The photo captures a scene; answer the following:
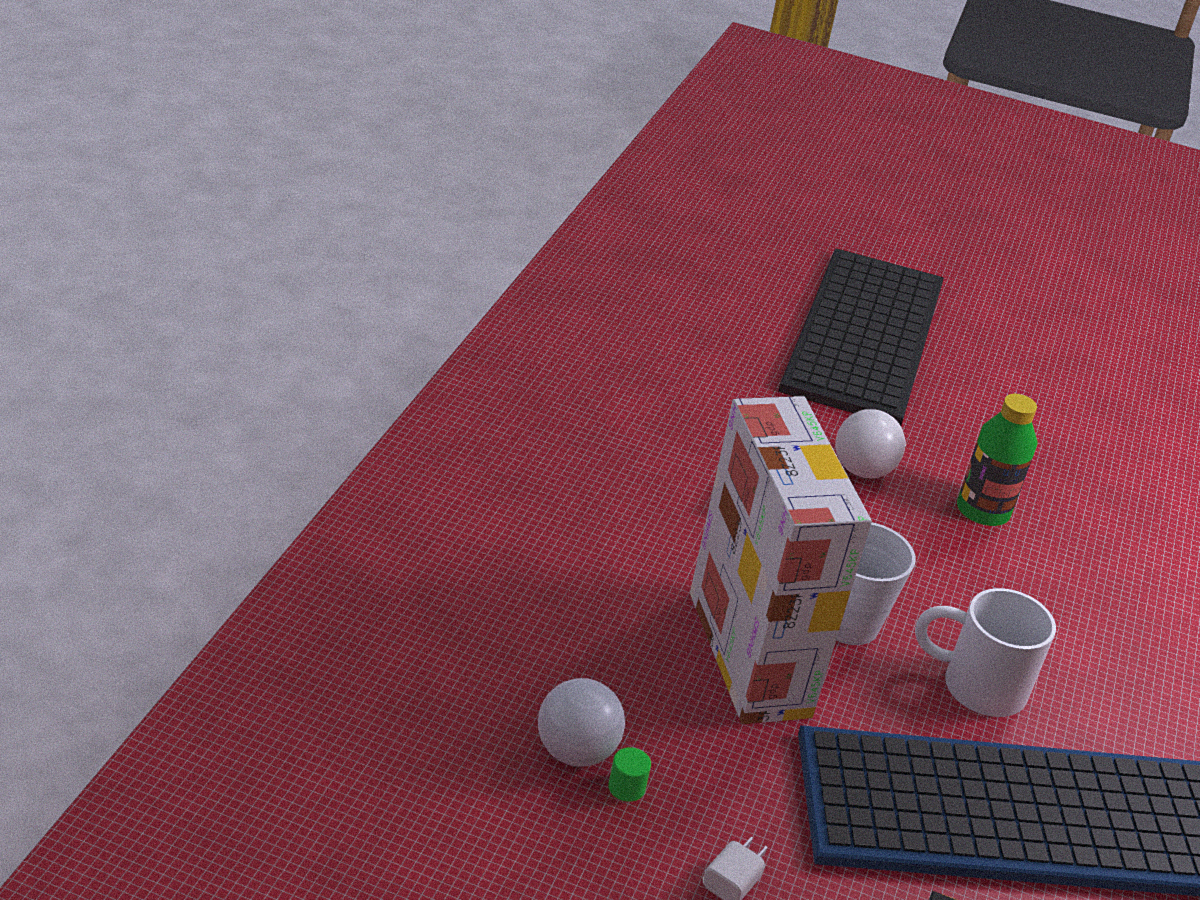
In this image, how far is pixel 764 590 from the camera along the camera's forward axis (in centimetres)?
128.2

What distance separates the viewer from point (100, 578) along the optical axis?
233.6 cm

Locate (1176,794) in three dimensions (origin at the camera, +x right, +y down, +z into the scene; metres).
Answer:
(0.457, 0.273, 1.325)

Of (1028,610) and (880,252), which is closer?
(1028,610)

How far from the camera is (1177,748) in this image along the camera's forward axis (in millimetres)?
1390

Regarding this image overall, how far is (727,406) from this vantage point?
169.3 centimetres

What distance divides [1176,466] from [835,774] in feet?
2.065

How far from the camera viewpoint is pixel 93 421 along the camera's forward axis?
8.550 ft

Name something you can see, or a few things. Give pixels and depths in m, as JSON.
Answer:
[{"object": "keyboard", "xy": [863, 336], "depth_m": 1.804}, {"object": "cylinder", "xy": [629, 774], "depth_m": 1.250}]

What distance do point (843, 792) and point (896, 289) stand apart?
2.514 ft

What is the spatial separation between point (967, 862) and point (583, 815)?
0.947 feet

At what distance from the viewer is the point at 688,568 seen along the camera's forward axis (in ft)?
4.884

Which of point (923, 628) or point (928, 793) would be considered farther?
point (923, 628)

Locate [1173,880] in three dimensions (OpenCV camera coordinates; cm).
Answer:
(43.2, 32.4, 125.9)

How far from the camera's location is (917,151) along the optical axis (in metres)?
2.206

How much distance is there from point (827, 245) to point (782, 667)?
79.3 cm

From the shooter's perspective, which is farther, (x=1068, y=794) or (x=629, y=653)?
(x=629, y=653)

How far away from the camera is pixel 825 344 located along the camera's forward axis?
1.776 m
